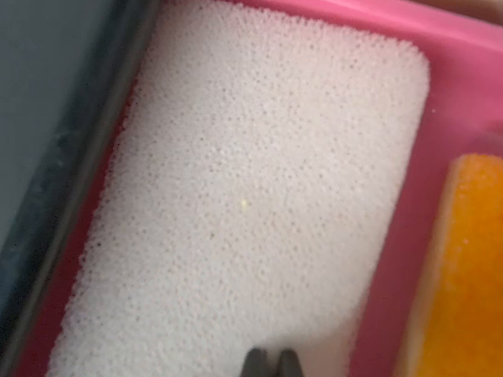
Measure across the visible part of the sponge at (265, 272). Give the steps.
Actual size ≈ 6.7 cm
Opposite edges: (91, 228), (364, 297)
Size in the image = √((364 - 91)² + (297 - 228)²) = 282 px
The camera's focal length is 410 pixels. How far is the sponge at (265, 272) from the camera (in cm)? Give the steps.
Distance from the camera = focal length × actual size / size in the image = 410 × 6.7 / 282 = 9.7 cm
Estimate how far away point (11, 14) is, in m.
0.103
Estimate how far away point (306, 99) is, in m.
0.103
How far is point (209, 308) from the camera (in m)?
0.095
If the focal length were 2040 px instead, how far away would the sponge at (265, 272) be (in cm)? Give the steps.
Distance from the camera = focal length × actual size / size in the image = 2040 × 6.7 / 282 = 48.5 cm
